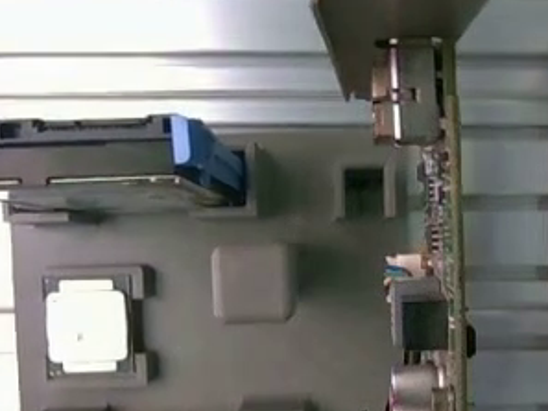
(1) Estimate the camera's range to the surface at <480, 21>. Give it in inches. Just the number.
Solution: 16.0
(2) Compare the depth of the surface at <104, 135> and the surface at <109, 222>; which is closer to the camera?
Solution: surface at <104, 135>
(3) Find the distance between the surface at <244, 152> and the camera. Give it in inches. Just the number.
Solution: 14.8
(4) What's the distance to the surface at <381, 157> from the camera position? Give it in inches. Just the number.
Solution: 15.9
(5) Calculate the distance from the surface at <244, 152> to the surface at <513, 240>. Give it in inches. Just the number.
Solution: 6.2
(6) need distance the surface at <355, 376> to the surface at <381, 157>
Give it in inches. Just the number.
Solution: 4.8
